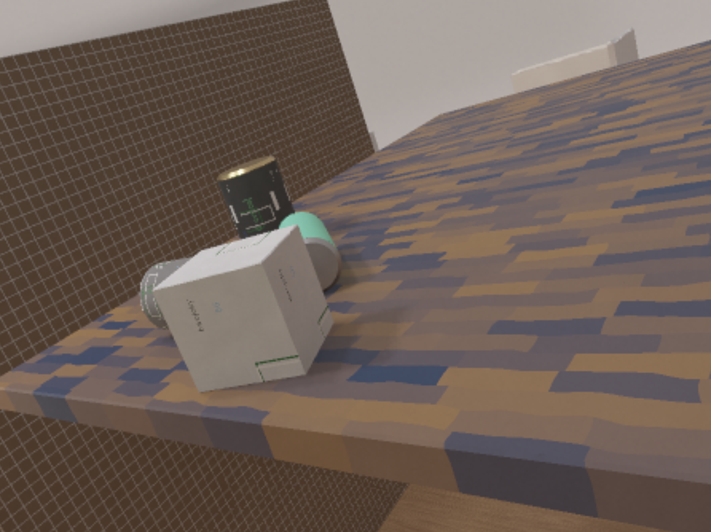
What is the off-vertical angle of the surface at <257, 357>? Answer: 0°
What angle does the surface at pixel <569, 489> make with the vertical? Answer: 0°
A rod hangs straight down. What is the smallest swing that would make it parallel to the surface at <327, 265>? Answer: 0°
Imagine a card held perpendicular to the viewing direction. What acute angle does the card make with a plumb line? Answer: 17°
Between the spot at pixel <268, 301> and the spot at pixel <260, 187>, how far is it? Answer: 33 centimeters
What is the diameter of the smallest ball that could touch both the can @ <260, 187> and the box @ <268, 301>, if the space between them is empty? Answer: 23 centimeters
